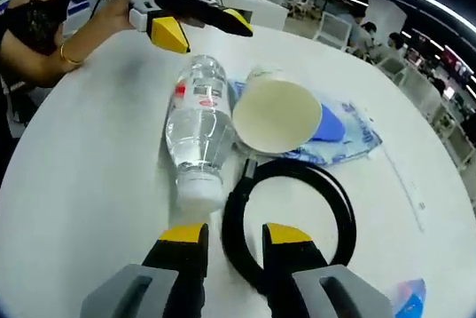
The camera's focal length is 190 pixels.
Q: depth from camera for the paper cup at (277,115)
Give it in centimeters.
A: 15.1
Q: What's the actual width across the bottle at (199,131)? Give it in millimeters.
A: 55
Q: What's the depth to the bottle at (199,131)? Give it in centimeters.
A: 14.0
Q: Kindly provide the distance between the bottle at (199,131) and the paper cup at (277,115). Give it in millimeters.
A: 64
